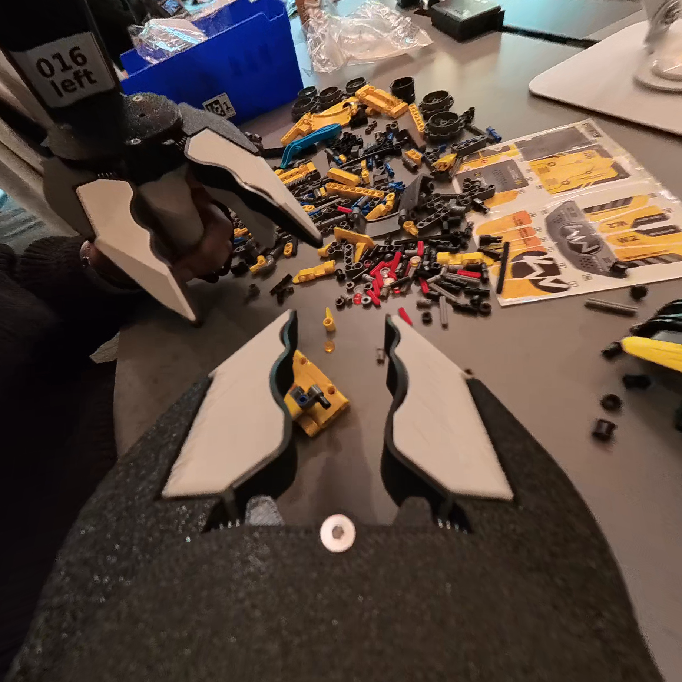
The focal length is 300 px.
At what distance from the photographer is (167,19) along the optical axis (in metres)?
0.482

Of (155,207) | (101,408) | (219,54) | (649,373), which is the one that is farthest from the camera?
(219,54)

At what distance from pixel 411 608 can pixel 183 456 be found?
5.5 cm

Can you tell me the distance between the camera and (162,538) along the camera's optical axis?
5.5 centimetres

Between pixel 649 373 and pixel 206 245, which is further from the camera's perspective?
pixel 206 245

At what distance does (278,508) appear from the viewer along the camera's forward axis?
0.545 ft

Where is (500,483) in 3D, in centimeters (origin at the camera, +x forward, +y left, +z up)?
(6.3, -3.5, -3.1)

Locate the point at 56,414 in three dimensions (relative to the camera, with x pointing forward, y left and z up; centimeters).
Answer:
(22.6, 21.2, -5.5)

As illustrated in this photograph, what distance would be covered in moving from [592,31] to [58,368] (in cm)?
67.0

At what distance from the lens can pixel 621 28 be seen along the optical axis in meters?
0.338

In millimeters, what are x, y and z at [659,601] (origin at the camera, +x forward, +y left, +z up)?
(111, -121, -99)

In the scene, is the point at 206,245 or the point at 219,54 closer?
the point at 206,245

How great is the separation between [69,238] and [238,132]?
0.226 meters

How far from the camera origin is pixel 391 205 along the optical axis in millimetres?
273

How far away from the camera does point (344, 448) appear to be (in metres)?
0.174

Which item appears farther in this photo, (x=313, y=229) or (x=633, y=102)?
(x=633, y=102)

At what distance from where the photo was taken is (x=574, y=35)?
14.15 inches

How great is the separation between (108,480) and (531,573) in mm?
84

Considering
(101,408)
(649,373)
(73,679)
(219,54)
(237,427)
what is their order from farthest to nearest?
(219,54)
(101,408)
(649,373)
(237,427)
(73,679)

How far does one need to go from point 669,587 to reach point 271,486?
0.160 m

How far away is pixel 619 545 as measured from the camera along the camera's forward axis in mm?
121

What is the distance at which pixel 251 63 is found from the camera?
435 millimetres

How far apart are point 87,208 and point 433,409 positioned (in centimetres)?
18.6
